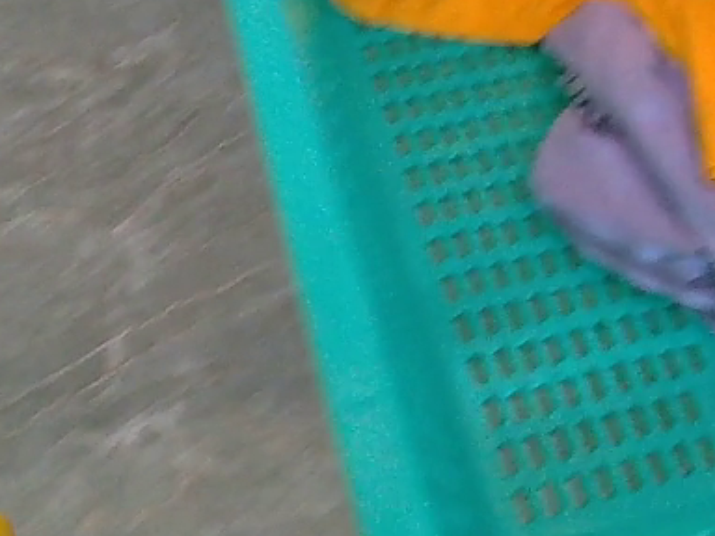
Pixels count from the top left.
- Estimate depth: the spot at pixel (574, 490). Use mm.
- About 226 mm from the camera.
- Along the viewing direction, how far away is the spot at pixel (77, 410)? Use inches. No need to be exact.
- Its depth is about 9 in.
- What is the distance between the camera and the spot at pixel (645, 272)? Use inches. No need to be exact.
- I'd estimate 9 in.
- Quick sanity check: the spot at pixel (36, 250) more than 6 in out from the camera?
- Yes.
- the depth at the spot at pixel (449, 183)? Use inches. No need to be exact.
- Looks like 11 in.
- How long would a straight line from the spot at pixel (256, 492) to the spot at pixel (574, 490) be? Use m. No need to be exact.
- Approximately 0.10 m.
